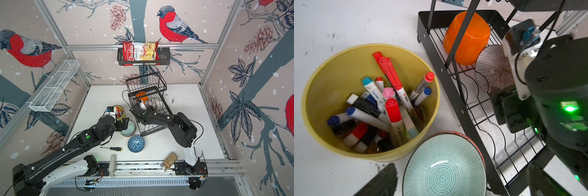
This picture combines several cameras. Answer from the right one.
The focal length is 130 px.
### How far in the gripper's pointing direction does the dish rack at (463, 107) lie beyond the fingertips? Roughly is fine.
approximately 16 centimeters

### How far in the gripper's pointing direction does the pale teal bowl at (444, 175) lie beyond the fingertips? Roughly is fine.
approximately 8 centimeters

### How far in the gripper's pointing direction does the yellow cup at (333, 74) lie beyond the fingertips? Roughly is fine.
approximately 7 centimeters

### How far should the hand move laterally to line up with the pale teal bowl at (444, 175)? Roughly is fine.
left: 3 centimeters

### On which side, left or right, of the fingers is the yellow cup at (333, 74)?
left

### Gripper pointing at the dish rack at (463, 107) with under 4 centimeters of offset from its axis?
no

